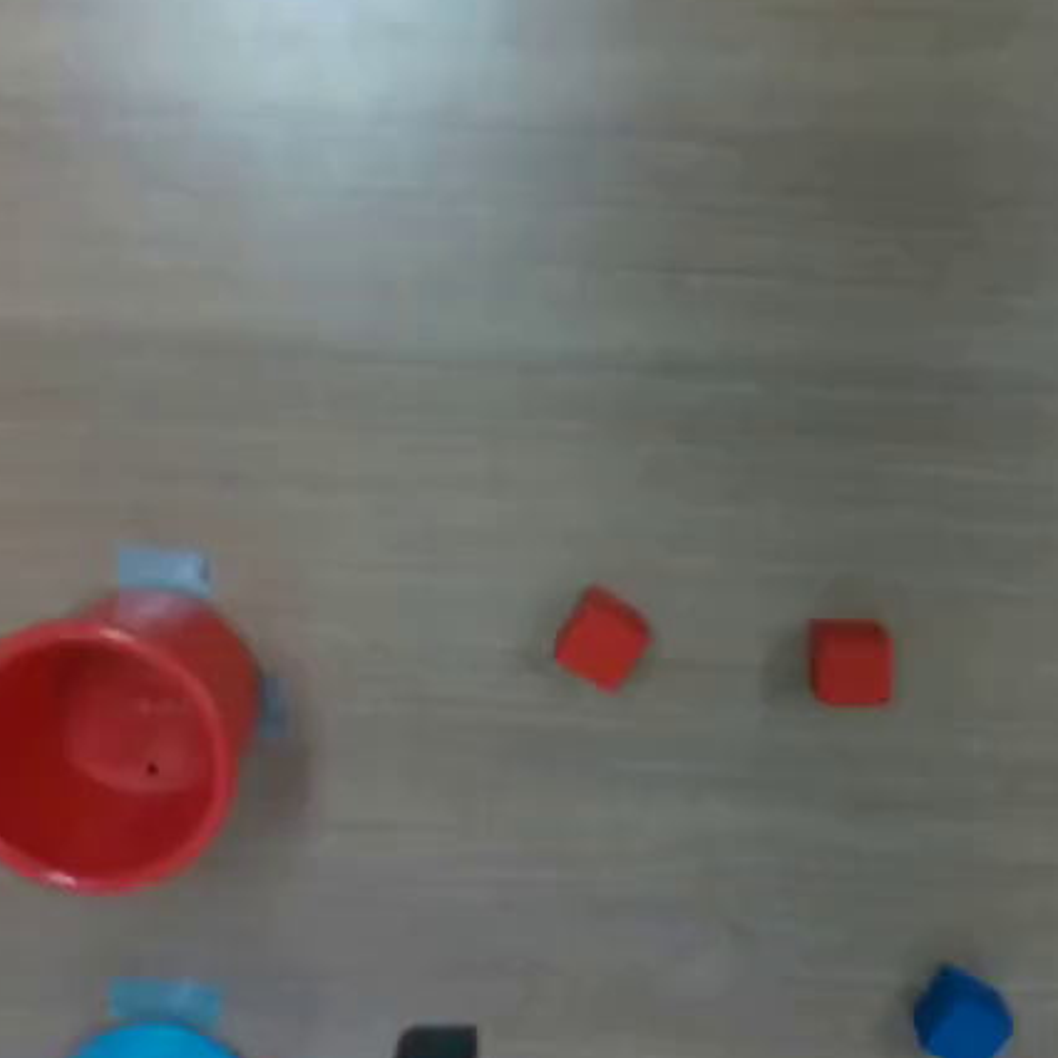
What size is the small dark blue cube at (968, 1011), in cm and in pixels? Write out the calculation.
Physical size: about 3.2 cm
Opposite edges: (941, 1057), (985, 984)
Size in the image = sqrt((985 - 941)^2 + (1057 - 984)^2) = 85 px
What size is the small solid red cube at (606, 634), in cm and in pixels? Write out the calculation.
Physical size: about 3.1 cm
Opposite edges: (580, 674), (626, 604)
Size in the image = sqrt((626 - 580)^2 + (674 - 604)^2) = 84 px
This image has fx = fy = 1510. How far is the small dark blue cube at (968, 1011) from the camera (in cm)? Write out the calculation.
Depth = focal length * physical size / size in the image = 1510 * 3.2 / 85 = 56.8 cm
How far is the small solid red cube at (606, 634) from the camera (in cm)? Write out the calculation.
Depth = focal length * physical size / size in the image = 1510 * 3.1 / 84 = 55.7 cm
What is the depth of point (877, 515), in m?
0.548
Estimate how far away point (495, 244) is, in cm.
52.7
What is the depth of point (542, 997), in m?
0.597
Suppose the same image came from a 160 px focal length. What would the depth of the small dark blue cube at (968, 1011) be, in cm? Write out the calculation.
Depth = focal length * physical size / size in the image = 160 * 3.2 / 85 = 6.0 cm
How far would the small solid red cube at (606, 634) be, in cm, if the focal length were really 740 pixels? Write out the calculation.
Depth = focal length * physical size / size in the image = 740 * 3.1 / 84 = 27.3 cm
